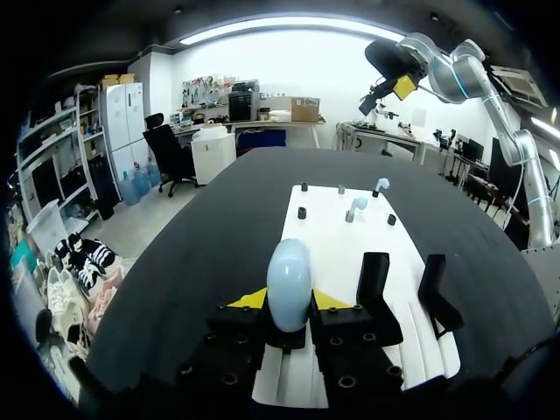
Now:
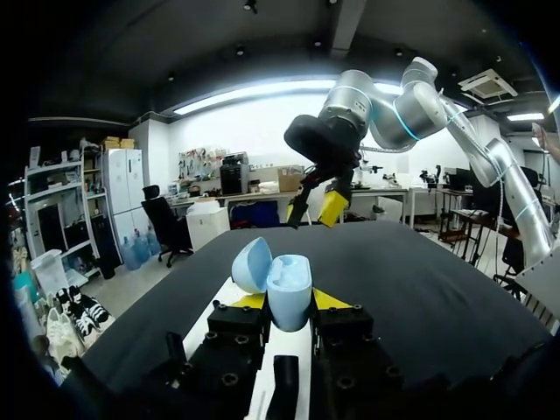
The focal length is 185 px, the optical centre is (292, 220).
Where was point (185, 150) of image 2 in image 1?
[190, 79]
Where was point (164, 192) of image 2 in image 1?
[167, 120]
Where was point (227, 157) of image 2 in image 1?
[237, 85]
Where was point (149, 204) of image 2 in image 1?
[151, 134]
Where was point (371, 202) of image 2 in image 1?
[381, 146]
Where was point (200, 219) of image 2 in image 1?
[206, 144]
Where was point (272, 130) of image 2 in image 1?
[291, 60]
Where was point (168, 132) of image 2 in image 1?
[172, 63]
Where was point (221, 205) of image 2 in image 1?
[228, 131]
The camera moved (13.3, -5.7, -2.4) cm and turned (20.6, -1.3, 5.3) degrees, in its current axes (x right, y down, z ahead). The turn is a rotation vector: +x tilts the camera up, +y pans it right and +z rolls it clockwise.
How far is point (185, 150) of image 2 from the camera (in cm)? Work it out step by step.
Match in image 1: (190, 79)
Lens distortion: too large to triangulate
Depth ≈ 308.2 cm
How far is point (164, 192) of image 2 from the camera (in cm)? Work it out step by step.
Match in image 1: (167, 120)
Lens distortion: too large to triangulate
Depth ≈ 304.0 cm
